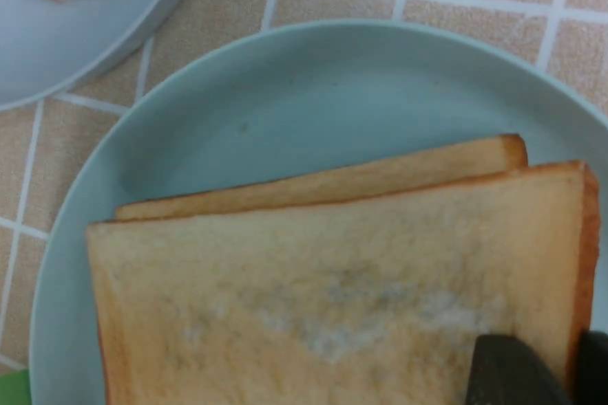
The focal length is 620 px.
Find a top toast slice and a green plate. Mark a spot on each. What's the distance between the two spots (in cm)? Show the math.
Top toast slice: at (339, 302), depth ≈ 12.2 cm
Green plate: at (339, 74), depth ≈ 17.0 cm
Gap across the image ≈ 5.7 cm
Depth gap = 17.0 − 12.2 = 4.8 cm
Total distance = √(gap across the image² + depth gap²) = √(5.7² + 4.8²) = 7.5 cm
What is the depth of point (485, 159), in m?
0.130
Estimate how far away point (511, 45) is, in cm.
17.1
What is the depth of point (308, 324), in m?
0.125
